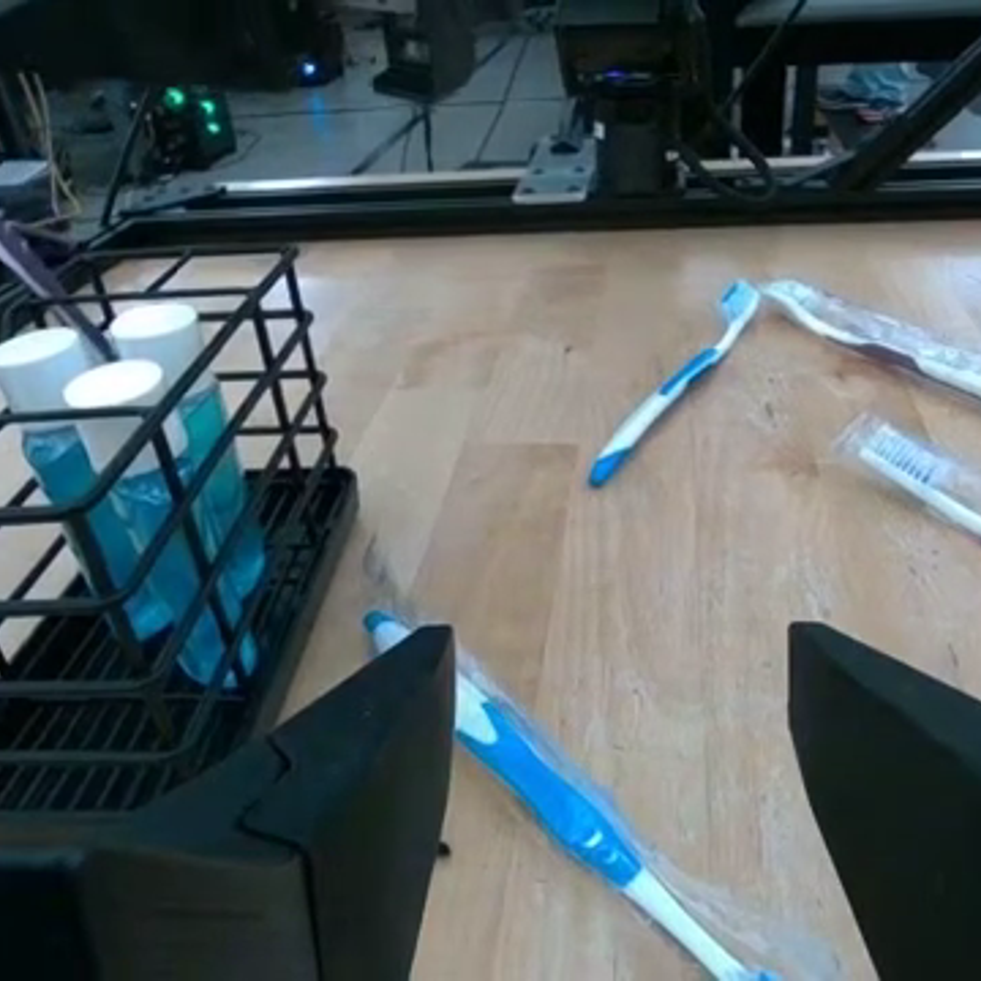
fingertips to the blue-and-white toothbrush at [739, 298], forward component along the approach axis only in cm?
Around 37.3cm
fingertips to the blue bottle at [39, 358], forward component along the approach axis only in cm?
Around 12.1cm
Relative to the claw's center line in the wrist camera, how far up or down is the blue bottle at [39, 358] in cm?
Up: 1.3cm
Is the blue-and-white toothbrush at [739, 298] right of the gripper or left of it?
Right
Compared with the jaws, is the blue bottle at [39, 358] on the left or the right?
Left
